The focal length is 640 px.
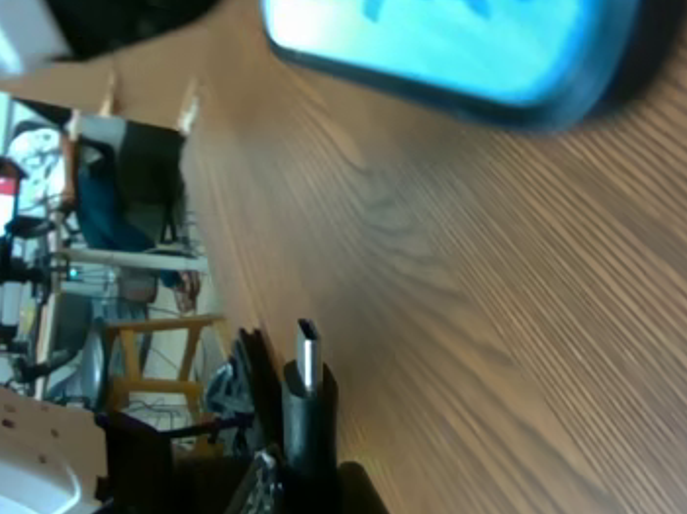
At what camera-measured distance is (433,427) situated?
343 millimetres

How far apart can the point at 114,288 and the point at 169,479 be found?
124.84 inches

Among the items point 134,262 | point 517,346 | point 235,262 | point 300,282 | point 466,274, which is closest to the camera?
point 517,346

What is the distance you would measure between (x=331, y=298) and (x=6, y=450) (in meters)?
0.226

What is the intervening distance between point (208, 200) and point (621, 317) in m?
0.575

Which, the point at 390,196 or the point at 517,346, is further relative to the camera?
the point at 390,196

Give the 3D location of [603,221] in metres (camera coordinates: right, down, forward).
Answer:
(0.106, -0.014, 0.262)

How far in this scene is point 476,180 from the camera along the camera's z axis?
0.334 meters

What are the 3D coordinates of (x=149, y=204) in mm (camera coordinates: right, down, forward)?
(-1061, -289, 3451)

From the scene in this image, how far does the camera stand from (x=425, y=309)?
1.179ft

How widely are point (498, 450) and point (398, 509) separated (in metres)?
0.092

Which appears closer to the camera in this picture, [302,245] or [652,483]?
[652,483]

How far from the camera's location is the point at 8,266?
103.16 inches

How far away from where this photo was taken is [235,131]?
68.7 cm

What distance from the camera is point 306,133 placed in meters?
0.526

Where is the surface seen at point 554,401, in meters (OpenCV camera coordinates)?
(0.090, 0.062, 0.274)

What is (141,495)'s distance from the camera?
0.384 m

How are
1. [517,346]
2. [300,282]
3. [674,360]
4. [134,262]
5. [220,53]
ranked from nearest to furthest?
[674,360], [517,346], [300,282], [220,53], [134,262]

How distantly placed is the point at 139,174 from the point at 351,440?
3.265 metres

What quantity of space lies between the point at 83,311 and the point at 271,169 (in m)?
2.980

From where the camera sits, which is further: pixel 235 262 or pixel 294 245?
pixel 235 262

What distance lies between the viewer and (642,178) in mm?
248

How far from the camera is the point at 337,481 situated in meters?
0.083
